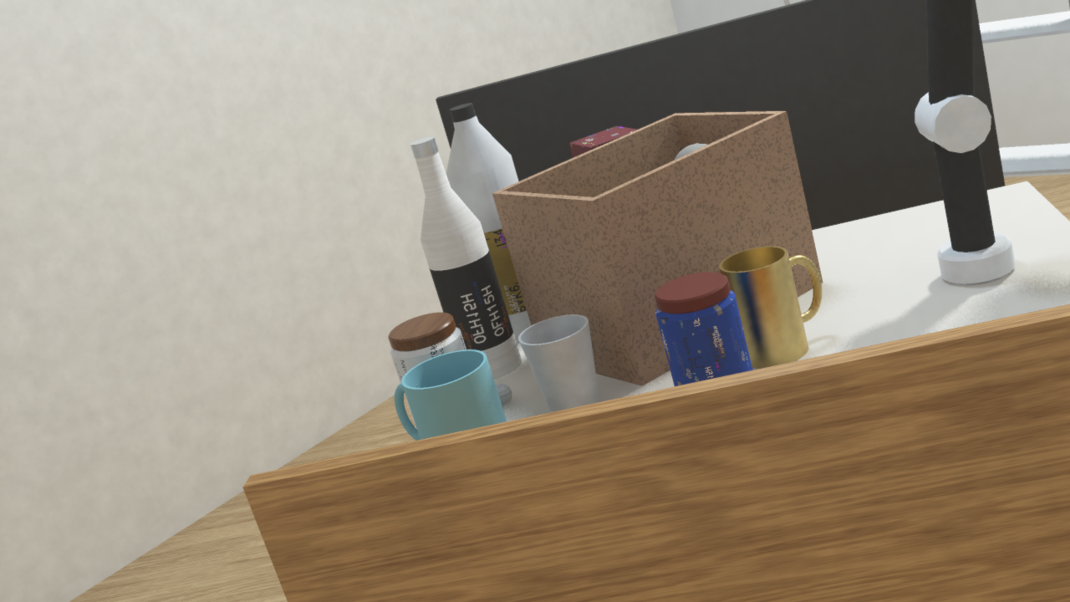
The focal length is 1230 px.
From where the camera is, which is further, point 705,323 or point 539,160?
point 539,160

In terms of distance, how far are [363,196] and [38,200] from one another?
3.642ft

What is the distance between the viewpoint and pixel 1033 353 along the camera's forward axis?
87.6cm

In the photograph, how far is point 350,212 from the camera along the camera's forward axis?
13.480 ft

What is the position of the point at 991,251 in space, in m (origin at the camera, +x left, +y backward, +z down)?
(-0.507, -1.371, -0.055)

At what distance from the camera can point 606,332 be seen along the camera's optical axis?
1.391 meters

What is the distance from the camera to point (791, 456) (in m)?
0.924

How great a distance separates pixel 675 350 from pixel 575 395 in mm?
149

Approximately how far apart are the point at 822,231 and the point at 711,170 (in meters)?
0.367

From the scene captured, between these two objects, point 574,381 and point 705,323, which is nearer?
point 705,323

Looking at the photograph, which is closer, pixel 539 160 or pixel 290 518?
pixel 290 518

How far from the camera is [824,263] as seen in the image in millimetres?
1581

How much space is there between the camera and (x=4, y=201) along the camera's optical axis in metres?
3.286

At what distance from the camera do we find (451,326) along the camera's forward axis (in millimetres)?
1355

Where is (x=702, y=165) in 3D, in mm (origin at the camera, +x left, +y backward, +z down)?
(-189, -1389, -152)

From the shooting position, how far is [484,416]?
4.127 feet

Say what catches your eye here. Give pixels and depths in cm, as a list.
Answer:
- jar [701, 328]: 121.5 cm
- ball [504, 393]: 142.0 cm

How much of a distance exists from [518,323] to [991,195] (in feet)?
2.152
